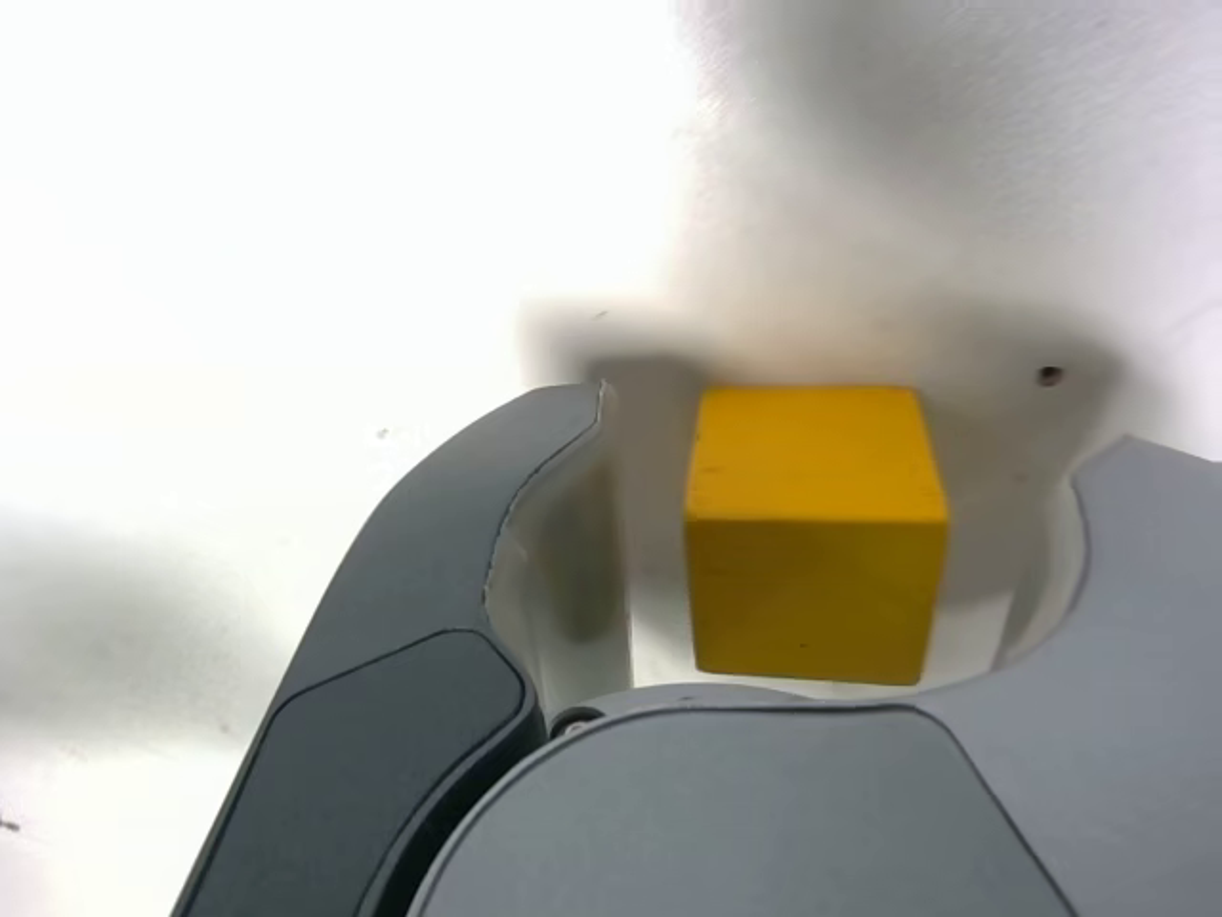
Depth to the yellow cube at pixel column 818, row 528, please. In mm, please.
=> 113 millimetres.
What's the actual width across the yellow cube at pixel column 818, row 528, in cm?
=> Close to 3.9 centimetres.
